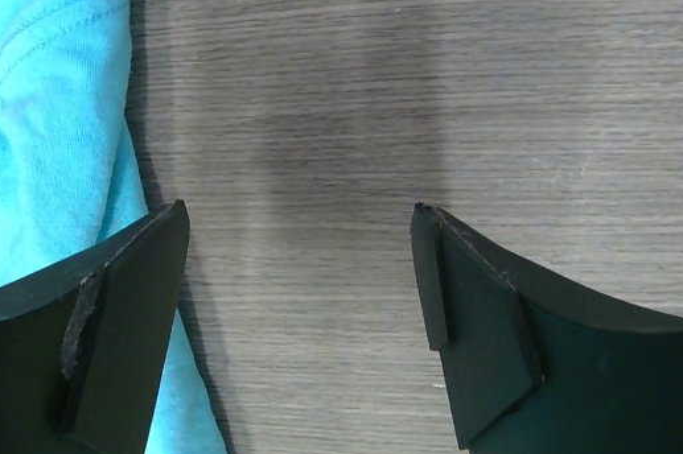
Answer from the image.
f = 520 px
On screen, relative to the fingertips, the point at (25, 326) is lower.
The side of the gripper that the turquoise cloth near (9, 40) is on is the left.
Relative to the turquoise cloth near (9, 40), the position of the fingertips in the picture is lower.
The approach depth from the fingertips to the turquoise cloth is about 4.7cm.
